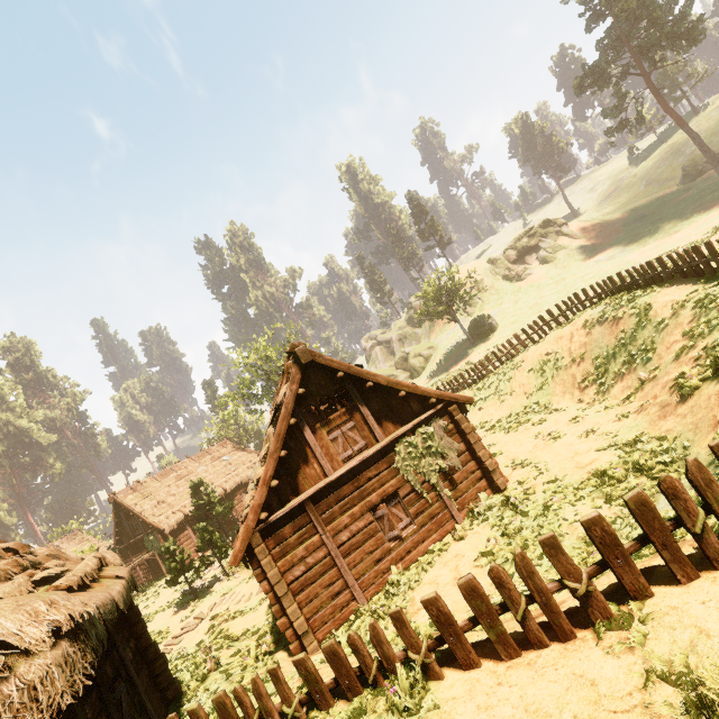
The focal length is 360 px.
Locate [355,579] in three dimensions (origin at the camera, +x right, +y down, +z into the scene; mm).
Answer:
(-118, 6615, 10828)

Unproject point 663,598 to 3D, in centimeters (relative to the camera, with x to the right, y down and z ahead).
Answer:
(382, 300, 452)

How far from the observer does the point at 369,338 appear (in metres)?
77.5

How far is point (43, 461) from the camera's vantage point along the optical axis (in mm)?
70750

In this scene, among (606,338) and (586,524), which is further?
(606,338)

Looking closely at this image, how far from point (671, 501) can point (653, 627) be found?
4.88ft

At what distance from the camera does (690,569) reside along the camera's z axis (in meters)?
4.54

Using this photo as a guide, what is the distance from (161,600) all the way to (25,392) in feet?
271

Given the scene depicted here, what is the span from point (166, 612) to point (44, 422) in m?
82.4

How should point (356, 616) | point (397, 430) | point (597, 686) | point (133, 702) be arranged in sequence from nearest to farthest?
point (597, 686) < point (133, 702) < point (356, 616) < point (397, 430)

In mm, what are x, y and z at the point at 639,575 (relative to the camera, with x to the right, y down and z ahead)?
(3615, 2789, 4637)

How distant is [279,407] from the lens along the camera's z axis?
12094 mm

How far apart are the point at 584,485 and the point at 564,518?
1460 mm

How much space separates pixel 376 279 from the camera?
75875 millimetres

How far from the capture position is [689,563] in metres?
4.55

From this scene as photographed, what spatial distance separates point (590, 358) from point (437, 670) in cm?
1609

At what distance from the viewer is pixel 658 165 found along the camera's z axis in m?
60.8

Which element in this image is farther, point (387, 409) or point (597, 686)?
point (387, 409)

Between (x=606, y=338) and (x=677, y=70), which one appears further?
(x=677, y=70)

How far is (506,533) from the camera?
9844 millimetres

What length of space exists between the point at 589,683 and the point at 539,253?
56.3 m

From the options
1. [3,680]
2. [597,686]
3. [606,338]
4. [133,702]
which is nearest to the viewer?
[597,686]

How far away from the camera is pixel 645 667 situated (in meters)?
3.92
